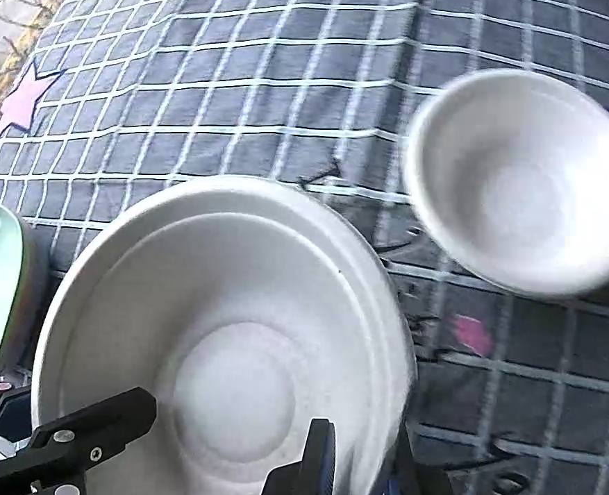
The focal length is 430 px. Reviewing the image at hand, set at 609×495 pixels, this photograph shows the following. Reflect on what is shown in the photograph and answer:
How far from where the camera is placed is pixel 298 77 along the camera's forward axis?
0.887ft

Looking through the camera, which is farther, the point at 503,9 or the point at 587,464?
the point at 503,9

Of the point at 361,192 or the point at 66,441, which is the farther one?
the point at 361,192

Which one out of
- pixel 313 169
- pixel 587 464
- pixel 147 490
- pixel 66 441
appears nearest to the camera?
pixel 66 441

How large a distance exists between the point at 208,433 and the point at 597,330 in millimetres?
189

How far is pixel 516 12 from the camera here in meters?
0.247

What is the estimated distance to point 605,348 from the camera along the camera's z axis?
17.3 cm

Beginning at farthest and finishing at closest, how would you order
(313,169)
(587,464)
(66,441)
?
(313,169) → (587,464) → (66,441)

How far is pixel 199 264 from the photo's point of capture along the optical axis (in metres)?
0.132

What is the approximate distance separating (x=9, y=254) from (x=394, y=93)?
0.309 meters

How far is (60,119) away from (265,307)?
1.091 feet

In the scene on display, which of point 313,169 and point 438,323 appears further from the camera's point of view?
point 313,169

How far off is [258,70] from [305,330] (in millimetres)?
221

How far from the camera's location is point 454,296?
0.203 metres

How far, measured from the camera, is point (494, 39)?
24.3 centimetres

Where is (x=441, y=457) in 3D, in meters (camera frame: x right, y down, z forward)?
(0.066, 0.101, 0.182)

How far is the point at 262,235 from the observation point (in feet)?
0.397

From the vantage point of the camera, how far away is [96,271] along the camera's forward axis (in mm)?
128

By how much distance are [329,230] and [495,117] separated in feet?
0.488

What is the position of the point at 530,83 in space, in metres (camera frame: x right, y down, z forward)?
(0.111, -0.090, 0.188)

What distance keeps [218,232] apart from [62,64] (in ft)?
1.251

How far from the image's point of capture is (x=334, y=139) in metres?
0.247

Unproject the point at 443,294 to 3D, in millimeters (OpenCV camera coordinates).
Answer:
(69, 23, 204)
